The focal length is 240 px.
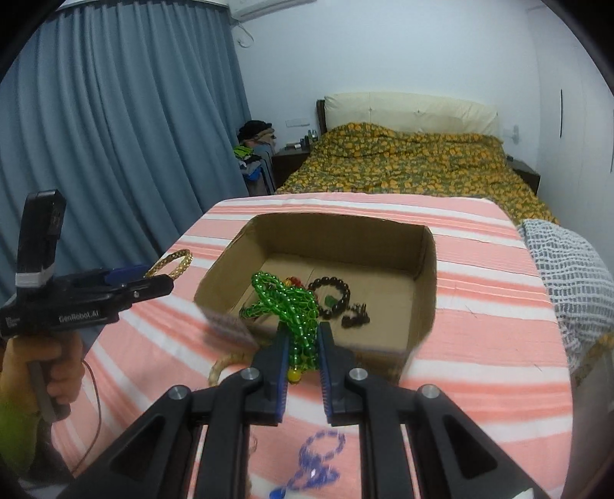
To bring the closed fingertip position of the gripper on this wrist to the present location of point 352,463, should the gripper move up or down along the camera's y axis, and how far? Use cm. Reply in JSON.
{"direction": "down", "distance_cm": 17.2}

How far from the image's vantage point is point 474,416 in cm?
17.4

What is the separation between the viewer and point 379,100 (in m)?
1.59

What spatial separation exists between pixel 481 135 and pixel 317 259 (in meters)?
2.08

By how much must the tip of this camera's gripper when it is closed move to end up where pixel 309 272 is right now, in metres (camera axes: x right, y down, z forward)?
(0.012, -0.024, 0.272)

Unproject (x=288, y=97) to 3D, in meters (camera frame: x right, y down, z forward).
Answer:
(-0.138, -1.725, 1.969)

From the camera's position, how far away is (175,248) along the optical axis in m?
0.58

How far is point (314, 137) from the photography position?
2.19 m

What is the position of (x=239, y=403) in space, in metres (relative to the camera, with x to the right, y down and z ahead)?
(-0.018, 0.041, 0.059)

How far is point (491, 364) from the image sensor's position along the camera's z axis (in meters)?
0.21

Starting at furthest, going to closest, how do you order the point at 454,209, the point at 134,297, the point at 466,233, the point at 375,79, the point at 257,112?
the point at 257,112 → the point at 375,79 → the point at 454,209 → the point at 466,233 → the point at 134,297

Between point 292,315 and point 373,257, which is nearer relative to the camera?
point 292,315

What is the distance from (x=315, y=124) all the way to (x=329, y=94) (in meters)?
0.39

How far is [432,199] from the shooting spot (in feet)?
1.70

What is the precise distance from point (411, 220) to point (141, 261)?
1.51 m

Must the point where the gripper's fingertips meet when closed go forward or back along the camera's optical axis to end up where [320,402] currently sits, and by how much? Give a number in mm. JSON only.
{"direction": "forward", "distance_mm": 113}

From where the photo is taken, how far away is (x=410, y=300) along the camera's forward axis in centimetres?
31.7

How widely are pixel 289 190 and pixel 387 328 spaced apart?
46.64 inches

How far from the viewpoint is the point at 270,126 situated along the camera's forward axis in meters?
2.22

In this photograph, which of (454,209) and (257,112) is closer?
(454,209)

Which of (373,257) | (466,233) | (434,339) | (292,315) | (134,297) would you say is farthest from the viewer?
(466,233)

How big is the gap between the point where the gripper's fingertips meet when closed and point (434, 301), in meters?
0.16

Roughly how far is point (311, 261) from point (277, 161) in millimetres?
2090

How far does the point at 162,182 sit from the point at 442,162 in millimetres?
2008

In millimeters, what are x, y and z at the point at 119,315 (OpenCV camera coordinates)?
(-417, 115, 412)

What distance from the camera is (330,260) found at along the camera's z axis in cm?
41.1

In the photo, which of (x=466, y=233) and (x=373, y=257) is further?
(x=466, y=233)
